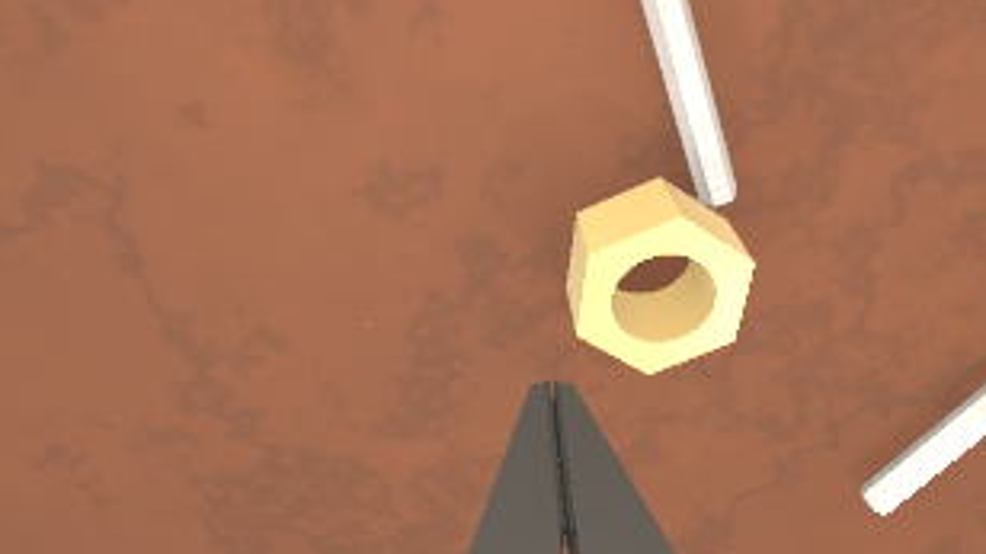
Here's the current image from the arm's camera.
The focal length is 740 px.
Considering the nut and the driver bit, the one nearest the gripper tips turns out to be the nut.
In the end effector's own frame, reaching the point at [369, 100] takes a move of 0.040 meters left, 0.051 meters up and 0.041 meters forward.
